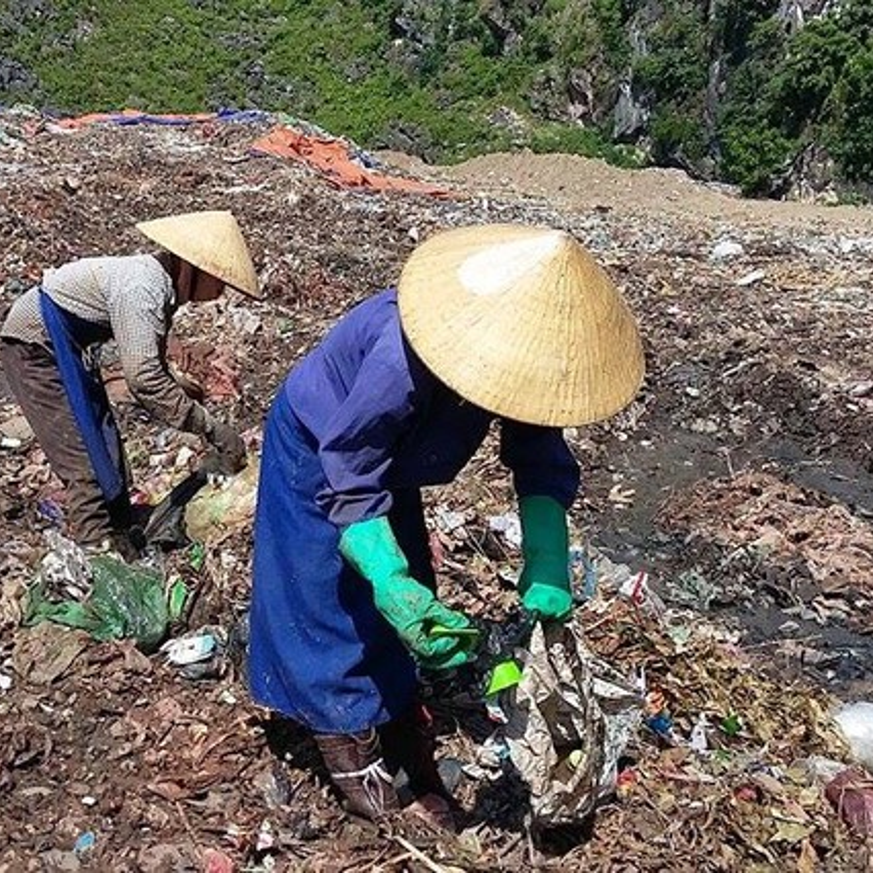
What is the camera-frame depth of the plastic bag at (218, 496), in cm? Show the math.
Edges: (256, 455), (188, 538)
Physical size parallel to the image plane ≈ 33.4 cm
Size in pixels = √((256 − 188)² + (538 − 455)²) = 107 px
Focal length ≈ 1170 px
Depth = focal length × physical size ÷ size in pixels = 1170 × 33.4 ÷ 107 = 365.2 cm
